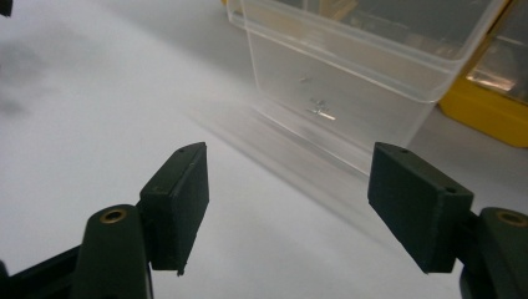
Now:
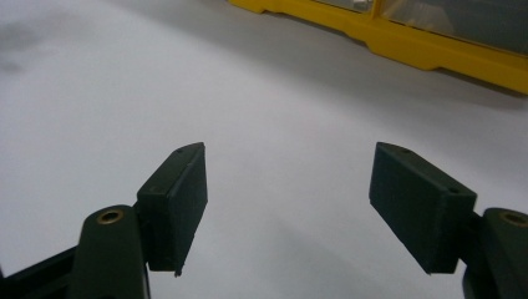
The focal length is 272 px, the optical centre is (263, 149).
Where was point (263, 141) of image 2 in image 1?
[331, 235]
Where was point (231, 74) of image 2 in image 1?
[278, 133]
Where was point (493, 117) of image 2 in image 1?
out of view
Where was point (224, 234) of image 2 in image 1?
out of view
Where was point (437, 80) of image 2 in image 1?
[525, 158]
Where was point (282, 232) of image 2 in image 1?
out of view
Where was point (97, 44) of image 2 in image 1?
[113, 78]
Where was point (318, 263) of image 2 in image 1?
out of view
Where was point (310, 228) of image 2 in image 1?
out of view
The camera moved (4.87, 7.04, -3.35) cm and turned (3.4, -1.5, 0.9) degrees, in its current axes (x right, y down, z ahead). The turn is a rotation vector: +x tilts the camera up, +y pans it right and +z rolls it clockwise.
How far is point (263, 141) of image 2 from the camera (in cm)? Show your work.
Match in image 1: (331, 235)
Lens distortion: small
Without the rotation = (331, 235) rotated by (-3.4, 1.5, -0.9) degrees = (342, 253)
Shift in y = 253 - 141 = 112 px
Pixels from centre = 253 - 149 = 104 px
Depth = (focal length · move down - pixels from centre · move ahead) / shift = (272 · 7.04 - 104 · (-3.35)) / 112 = (1914.88 - (-348.4)) / 112 = 2263.28 / 112 = 20.2 cm
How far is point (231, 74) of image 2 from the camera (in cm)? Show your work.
Match in image 1: (278, 133)
Lens distortion: small
Without the rotation = (278, 133) rotated by (-3.4, 1.5, -0.9) degrees = (285, 149)
Shift in y = 149 - 74 = 75 px
Pixels from centre = 149 - 149 = 0 px
Depth = (focal length · move down - pixels from centre · move ahead) / shift = (272 · 7.04 - 0 · (-3.35)) / 75 = (1914.88 - 0) / 75 = 1914.88 / 75 = 25.5 cm
